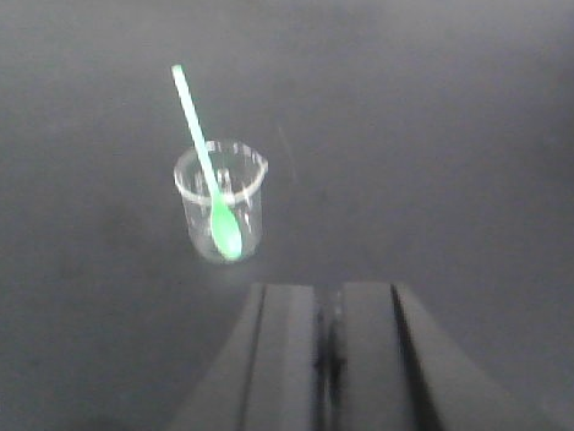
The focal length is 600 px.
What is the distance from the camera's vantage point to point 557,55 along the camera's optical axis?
524 mm

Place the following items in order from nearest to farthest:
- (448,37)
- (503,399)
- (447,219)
(503,399) < (447,219) < (448,37)

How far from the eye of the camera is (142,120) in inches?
18.33

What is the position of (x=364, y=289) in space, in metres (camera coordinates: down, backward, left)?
(0.013, -0.111, -0.014)

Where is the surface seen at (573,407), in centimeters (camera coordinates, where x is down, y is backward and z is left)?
(9.7, -30.9, -14.5)

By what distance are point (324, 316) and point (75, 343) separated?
26.8cm

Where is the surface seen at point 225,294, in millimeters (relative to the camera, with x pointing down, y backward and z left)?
(45, -358, 35)

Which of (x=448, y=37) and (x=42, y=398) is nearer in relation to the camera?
(x=42, y=398)

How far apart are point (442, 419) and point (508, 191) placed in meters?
0.365

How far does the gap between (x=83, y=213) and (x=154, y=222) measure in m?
0.047

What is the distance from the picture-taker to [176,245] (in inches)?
15.08

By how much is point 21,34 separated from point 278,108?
251mm

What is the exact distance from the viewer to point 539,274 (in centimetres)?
36.4

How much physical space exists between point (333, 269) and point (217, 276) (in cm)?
6.9

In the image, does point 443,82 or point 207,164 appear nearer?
point 207,164

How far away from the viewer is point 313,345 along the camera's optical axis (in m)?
0.096

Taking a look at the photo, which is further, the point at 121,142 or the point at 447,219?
the point at 121,142

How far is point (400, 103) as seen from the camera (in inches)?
18.84

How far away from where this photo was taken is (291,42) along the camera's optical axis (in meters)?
0.539

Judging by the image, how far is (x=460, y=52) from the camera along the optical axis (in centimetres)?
52.9

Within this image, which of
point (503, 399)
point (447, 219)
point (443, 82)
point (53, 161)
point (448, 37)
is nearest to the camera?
point (503, 399)

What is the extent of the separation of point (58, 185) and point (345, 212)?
0.194 m

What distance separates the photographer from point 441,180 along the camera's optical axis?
16.50 inches
